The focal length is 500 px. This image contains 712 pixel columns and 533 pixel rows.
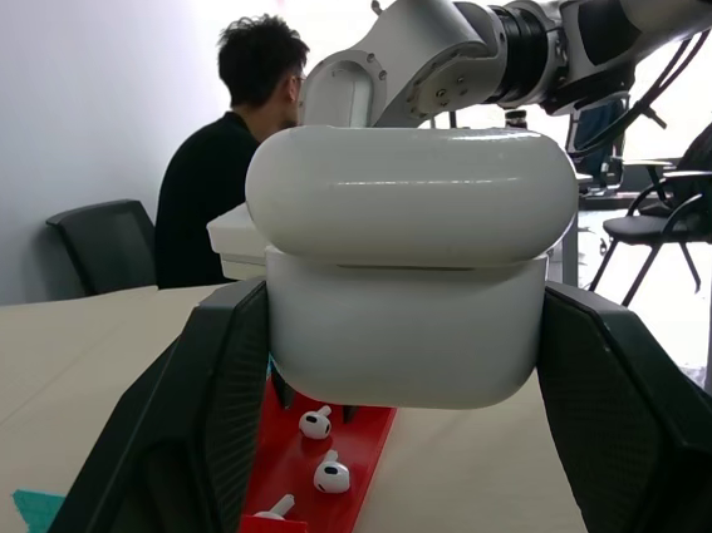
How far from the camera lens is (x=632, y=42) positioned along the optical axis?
0.919 ft

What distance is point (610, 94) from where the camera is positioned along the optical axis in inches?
12.44

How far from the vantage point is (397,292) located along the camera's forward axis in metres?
0.085

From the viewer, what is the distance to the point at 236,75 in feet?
3.202

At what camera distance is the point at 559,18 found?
0.983 feet

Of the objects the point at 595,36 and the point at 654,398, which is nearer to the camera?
the point at 654,398

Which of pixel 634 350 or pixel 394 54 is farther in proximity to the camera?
pixel 394 54

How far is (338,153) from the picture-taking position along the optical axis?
0.267 ft

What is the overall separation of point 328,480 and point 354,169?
0.712 ft

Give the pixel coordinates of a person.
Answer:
(222, 184)

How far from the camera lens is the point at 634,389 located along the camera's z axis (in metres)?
0.062

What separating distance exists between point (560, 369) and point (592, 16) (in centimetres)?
28.5

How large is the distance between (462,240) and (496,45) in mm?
235

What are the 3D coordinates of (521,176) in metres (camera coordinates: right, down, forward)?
(0.026, -0.014, 0.076)

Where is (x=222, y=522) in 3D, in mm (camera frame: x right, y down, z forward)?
(-18, 35, 67)

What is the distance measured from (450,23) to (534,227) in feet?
0.708

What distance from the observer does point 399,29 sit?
25.9 cm

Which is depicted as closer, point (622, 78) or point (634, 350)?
point (634, 350)
